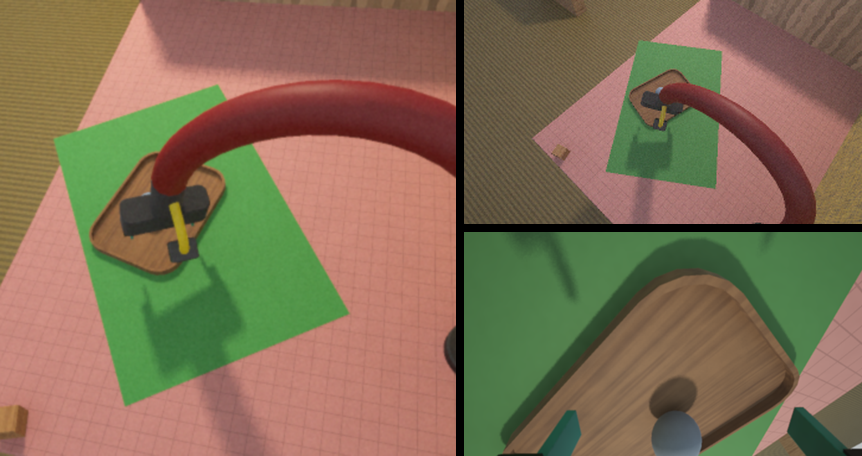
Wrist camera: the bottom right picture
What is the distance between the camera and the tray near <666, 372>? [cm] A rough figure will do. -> 14 centimetres
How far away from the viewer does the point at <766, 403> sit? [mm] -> 187 millimetres
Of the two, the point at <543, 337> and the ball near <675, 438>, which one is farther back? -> the ball near <675, 438>
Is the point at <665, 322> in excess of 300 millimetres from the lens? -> no
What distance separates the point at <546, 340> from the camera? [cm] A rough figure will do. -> 10 centimetres
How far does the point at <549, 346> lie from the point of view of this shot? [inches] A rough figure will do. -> 4 inches
